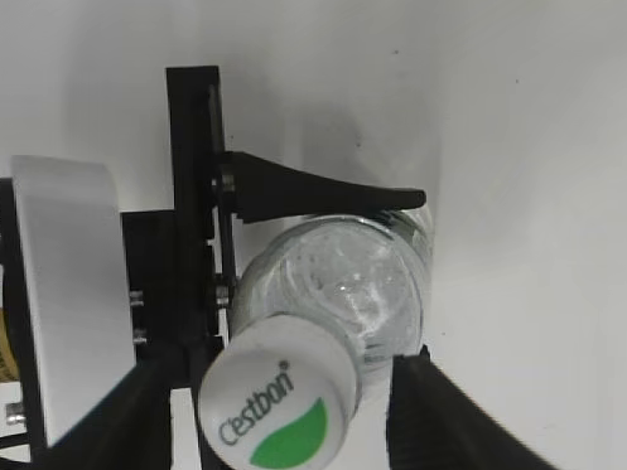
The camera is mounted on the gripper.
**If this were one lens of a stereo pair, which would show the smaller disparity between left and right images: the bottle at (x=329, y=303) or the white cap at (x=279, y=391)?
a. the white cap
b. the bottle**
b

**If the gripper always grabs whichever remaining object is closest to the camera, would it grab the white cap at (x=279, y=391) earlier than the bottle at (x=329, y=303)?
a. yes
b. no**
a

